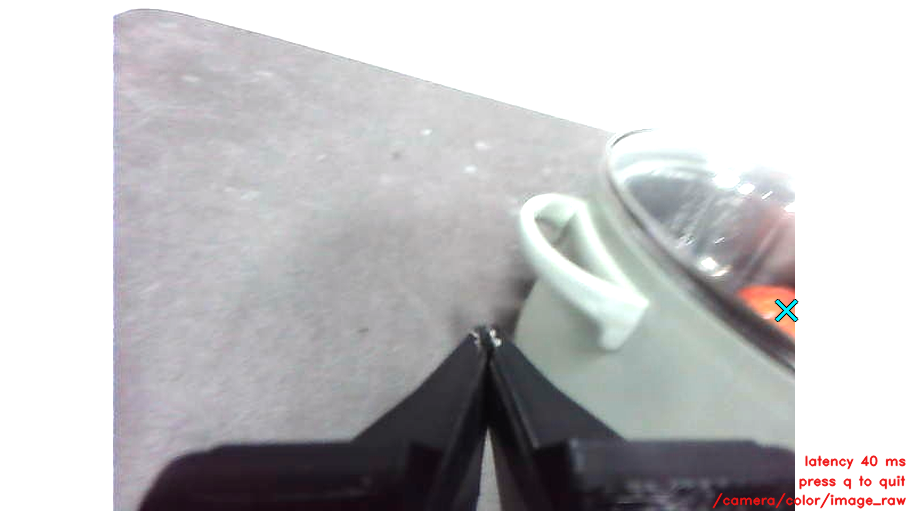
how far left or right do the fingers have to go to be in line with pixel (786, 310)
Right: 166 millimetres
